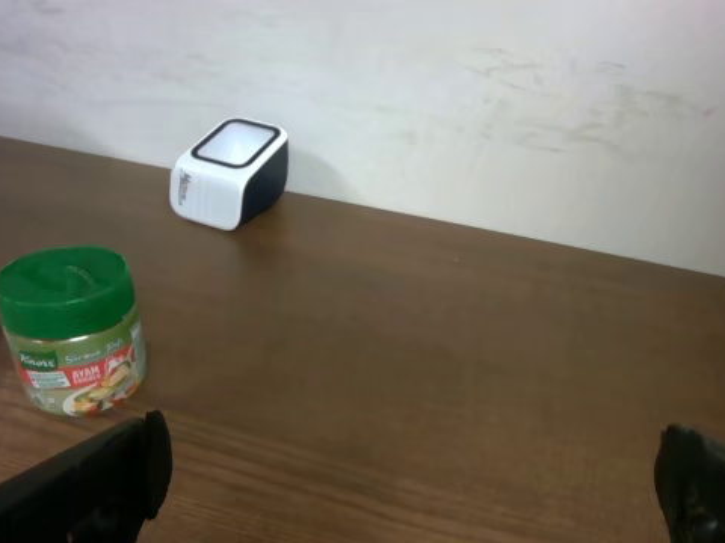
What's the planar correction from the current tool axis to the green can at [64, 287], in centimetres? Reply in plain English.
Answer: Aligning the claw with the green can at [64, 287] in the gripper's own frame takes 18.6 cm to the left and 4.8 cm down.
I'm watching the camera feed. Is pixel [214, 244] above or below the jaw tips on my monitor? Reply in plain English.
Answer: Pixel [214, 244] appears above the jaw tips in the camera image.
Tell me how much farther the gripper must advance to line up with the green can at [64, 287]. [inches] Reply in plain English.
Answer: Moving straight along its axis, the tool tip reaches the level of the green can at [64, 287] after 6.5 in.
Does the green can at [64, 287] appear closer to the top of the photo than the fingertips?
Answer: Yes.
